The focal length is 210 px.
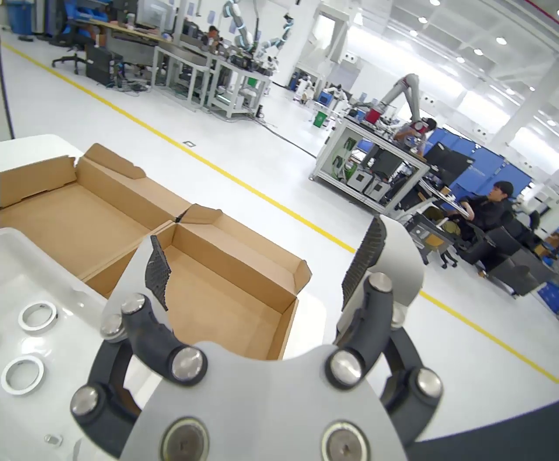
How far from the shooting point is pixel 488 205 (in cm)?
245.7

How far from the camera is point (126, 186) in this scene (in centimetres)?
49.8

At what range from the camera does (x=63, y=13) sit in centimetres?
300.1

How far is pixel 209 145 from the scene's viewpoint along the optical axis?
8.764ft

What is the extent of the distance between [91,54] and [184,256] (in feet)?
13.030

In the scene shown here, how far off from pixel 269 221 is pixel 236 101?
2.840 m

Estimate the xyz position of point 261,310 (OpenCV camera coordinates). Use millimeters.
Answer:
(-17, 193, 461)

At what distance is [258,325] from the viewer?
1.421 feet

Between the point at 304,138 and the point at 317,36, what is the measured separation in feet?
12.000

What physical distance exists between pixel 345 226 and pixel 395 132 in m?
1.863

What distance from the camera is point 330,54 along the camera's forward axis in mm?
6004

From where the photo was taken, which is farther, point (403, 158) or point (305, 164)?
point (305, 164)

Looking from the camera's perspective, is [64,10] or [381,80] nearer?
[64,10]

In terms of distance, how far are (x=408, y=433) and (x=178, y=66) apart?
5.184 meters

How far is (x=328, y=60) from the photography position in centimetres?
609.9

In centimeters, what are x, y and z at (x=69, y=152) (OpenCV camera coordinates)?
(-59.0, -21.0, 60.6)

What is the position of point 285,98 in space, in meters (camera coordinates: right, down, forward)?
(0.559, -4.138, 6.905)

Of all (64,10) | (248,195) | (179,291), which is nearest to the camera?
(179,291)

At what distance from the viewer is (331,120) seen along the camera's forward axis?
6.986 metres

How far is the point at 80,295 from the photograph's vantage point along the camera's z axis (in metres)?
0.275

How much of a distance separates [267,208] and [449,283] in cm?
242.4

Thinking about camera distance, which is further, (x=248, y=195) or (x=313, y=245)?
(x=248, y=195)

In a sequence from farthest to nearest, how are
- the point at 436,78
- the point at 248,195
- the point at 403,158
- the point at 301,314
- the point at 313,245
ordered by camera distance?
1. the point at 436,78
2. the point at 403,158
3. the point at 248,195
4. the point at 313,245
5. the point at 301,314
